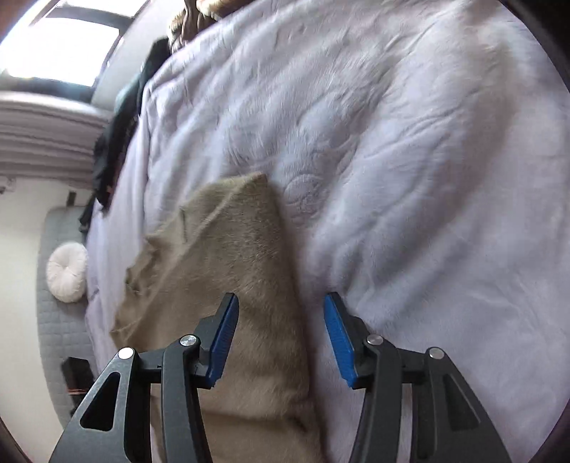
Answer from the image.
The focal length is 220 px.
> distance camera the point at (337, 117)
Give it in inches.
4.3in
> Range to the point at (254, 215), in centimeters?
13.2cm
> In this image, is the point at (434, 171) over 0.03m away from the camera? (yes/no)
Yes
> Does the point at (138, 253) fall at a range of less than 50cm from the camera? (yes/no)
Yes
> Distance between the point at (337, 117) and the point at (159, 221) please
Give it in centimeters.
20.9cm
